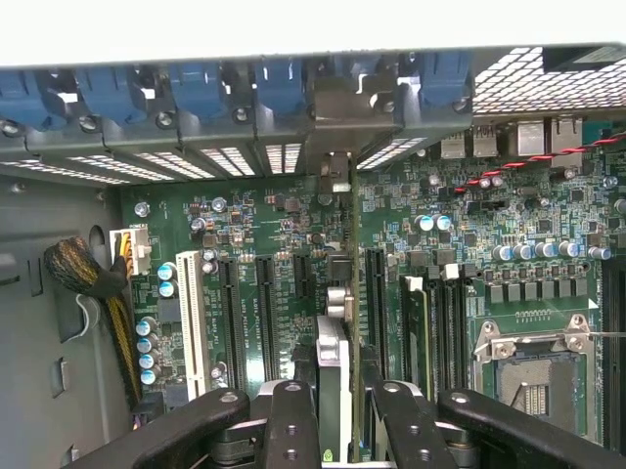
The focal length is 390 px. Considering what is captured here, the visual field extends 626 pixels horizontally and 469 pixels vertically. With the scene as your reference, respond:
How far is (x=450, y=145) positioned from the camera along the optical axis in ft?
0.675

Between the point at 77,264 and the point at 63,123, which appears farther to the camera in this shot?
the point at 77,264

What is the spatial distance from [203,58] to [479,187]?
19.3 cm

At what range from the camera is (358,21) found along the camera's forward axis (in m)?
0.066

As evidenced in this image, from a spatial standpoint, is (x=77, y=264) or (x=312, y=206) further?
(x=312, y=206)

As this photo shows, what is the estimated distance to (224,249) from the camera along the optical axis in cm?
21.7

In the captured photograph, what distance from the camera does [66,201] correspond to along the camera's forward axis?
0.554 ft

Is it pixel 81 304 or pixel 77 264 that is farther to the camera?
pixel 81 304

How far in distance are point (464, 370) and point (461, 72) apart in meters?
0.188

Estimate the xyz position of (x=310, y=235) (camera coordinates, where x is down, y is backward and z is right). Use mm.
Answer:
(-2, -220, -1)

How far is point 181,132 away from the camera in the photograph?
107 mm

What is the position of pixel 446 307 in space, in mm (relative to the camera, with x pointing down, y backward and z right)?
(40, -225, 79)

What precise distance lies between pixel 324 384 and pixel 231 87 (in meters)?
0.097

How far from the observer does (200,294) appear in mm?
211

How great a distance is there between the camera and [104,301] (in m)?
0.191

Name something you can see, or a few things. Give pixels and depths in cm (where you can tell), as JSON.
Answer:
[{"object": "gpu", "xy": [334, 342]}, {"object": "blue latches", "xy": [196, 93], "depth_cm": 9.3}, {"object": "processor socket", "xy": [533, 376], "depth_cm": 23.2}, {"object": "green motherboard", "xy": [245, 234], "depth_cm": 21.7}]

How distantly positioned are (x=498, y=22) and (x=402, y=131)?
4.8cm

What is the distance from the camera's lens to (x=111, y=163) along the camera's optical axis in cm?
13.3
